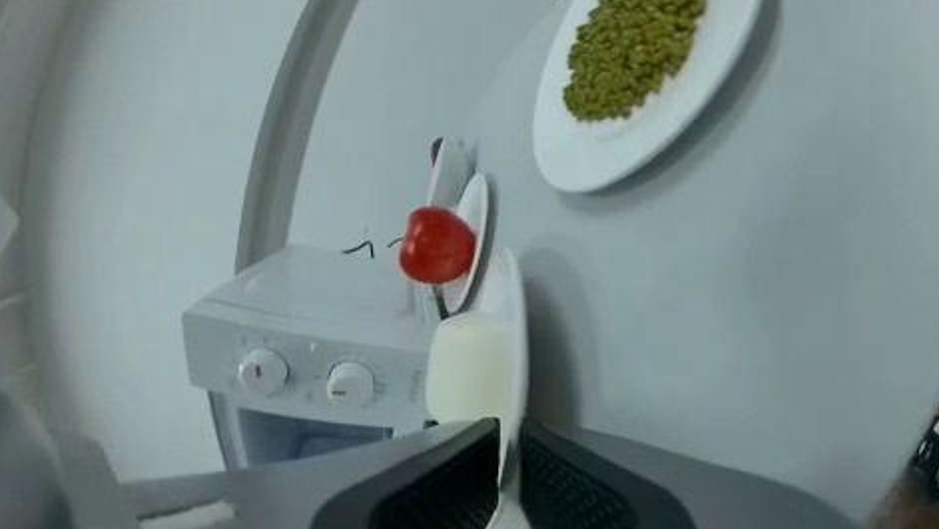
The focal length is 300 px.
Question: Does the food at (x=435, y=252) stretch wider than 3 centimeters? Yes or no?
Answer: yes

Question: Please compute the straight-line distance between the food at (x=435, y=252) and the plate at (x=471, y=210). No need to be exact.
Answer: approx. 7 centimeters

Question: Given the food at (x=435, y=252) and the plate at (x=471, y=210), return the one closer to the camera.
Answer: the food

